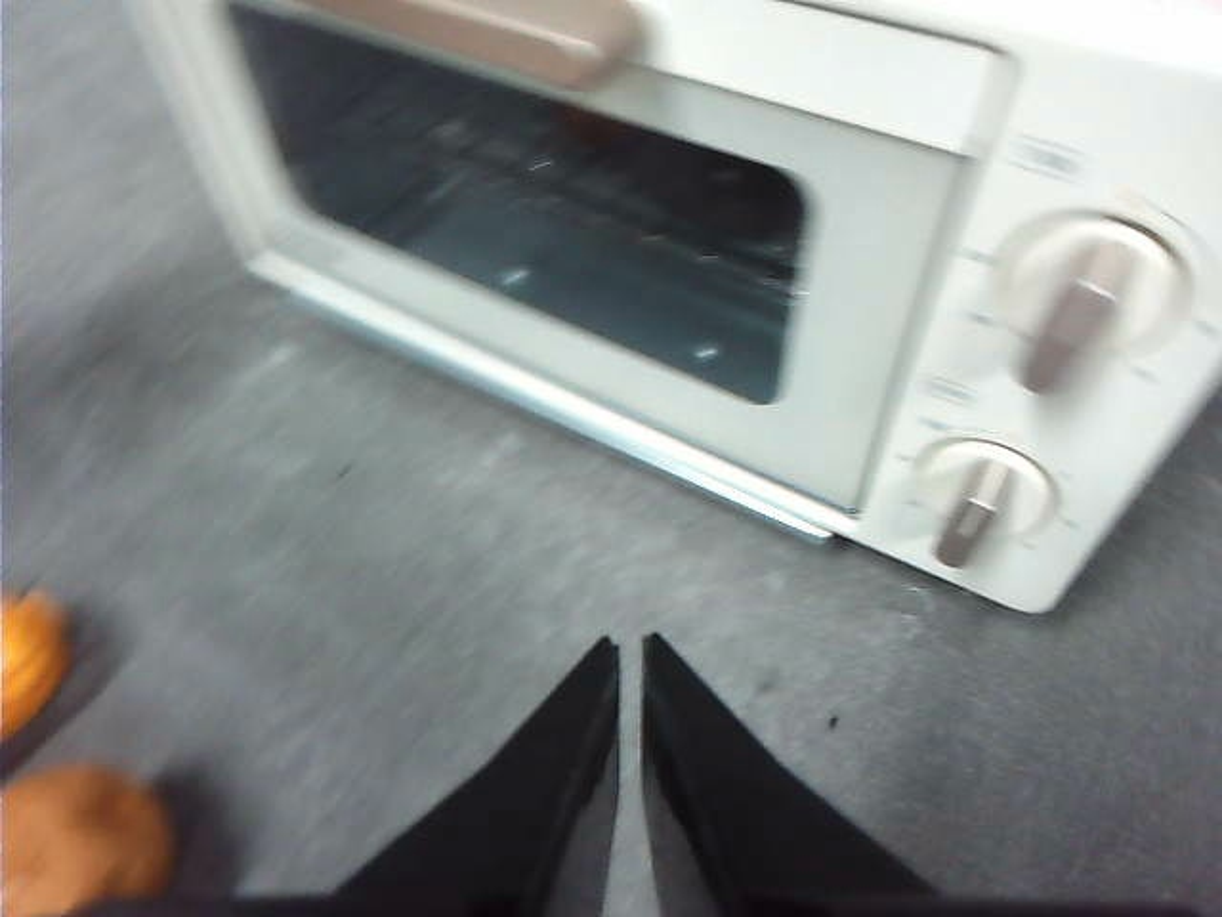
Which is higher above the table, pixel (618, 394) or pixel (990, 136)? Pixel (990, 136)
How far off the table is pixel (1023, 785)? Approx. 0.0 cm
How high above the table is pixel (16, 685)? Approx. 2.5 cm
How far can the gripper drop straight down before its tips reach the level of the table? Approx. 16.6 cm
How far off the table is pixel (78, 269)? Approx. 0.0 cm
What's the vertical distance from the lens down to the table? Approx. 28.0 cm
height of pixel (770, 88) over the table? Approx. 17.8 cm
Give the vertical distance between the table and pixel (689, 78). Approx. 17.5 cm
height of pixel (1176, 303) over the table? Approx. 15.7 cm
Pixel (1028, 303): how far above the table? Approx. 14.5 cm
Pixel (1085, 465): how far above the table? Approx. 10.1 cm
